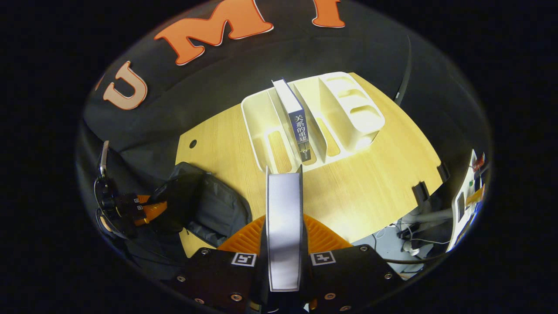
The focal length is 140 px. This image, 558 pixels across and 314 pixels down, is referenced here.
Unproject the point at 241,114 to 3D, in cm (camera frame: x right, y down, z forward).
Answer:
(-17.8, -24.8, 60.7)

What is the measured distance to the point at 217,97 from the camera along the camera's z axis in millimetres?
540

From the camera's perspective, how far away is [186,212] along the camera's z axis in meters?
0.36

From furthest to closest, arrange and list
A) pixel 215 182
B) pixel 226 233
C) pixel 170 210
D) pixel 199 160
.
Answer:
pixel 199 160 → pixel 215 182 → pixel 226 233 → pixel 170 210

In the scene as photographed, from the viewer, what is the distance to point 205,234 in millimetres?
369

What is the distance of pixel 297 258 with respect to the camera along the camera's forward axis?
10.0 centimetres

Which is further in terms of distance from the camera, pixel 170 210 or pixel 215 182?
pixel 215 182

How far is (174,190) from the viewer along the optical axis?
284mm

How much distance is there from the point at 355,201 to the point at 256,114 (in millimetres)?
409

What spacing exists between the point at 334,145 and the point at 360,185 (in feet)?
0.52

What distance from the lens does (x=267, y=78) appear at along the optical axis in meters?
0.51

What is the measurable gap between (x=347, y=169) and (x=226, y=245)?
37.3 cm

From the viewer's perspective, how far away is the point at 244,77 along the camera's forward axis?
0.47 meters

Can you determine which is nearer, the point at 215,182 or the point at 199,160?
the point at 215,182

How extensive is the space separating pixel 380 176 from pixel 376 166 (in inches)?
1.42

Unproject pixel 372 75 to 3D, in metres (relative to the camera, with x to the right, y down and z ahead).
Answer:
(0.543, -0.570, 0.541)

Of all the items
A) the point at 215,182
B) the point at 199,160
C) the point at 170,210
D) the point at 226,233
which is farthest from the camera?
the point at 199,160

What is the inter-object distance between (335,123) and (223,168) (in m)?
0.42

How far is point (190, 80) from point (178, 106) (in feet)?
0.56

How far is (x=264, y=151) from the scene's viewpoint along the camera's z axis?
43.8 centimetres

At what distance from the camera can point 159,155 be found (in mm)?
543

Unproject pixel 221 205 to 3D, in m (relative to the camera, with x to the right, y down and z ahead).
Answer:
(-0.188, 0.163, 0.407)

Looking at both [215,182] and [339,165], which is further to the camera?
[215,182]
